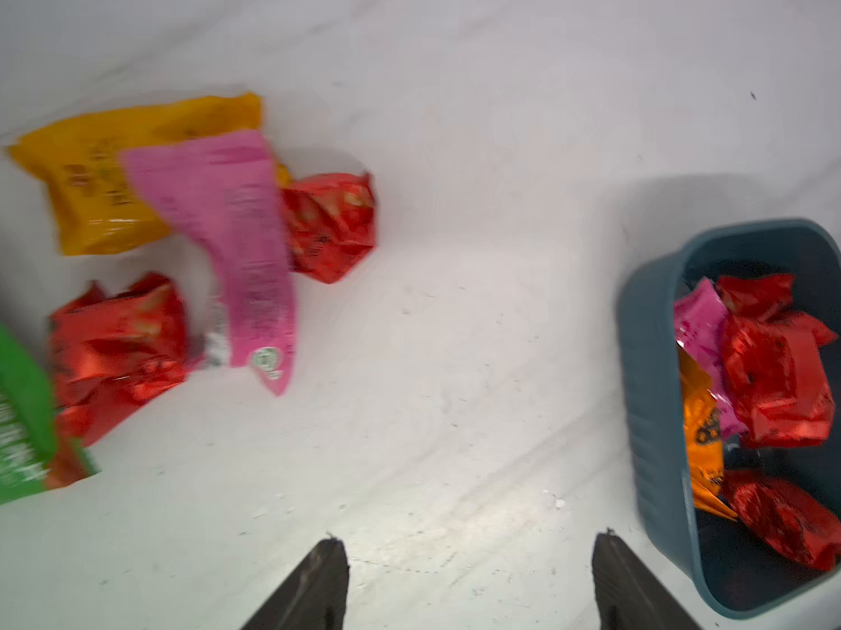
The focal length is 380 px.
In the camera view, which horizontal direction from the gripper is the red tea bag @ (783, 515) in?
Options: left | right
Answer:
right
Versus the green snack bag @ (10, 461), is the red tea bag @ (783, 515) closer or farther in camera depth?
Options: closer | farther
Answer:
farther
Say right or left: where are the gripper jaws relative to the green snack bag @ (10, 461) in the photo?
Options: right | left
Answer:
right
